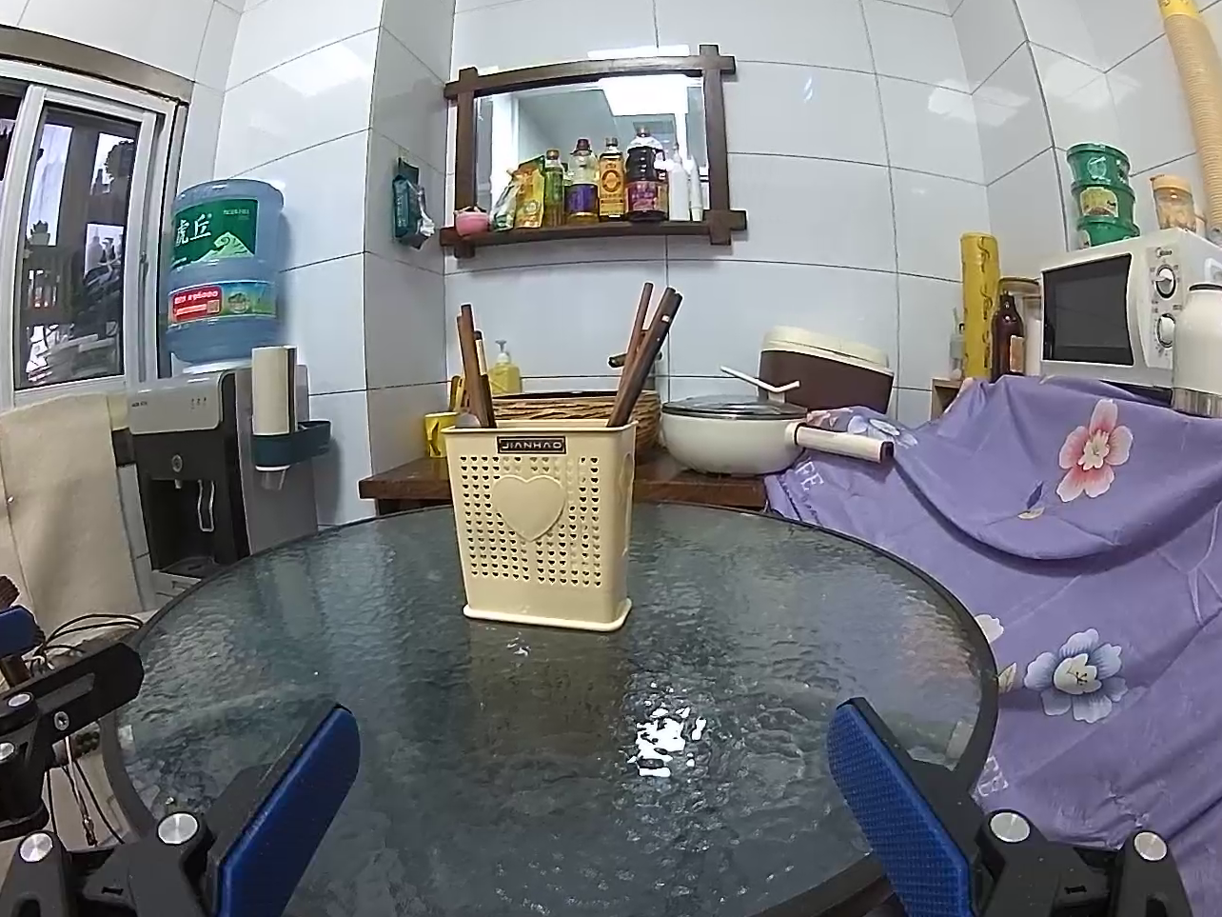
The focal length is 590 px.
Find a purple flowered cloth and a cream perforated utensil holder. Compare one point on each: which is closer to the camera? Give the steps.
Purple flowered cloth: at (1012, 501), depth ≈ 74.3 cm
Cream perforated utensil holder: at (542, 492), depth ≈ 42.7 cm
Compare the depths: 42.7 < 74.3
Answer: cream perforated utensil holder
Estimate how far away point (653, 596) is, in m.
0.521
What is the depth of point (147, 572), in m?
1.031
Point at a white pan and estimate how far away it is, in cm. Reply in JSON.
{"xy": [747, 436], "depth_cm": 97.8}
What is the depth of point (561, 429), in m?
0.410
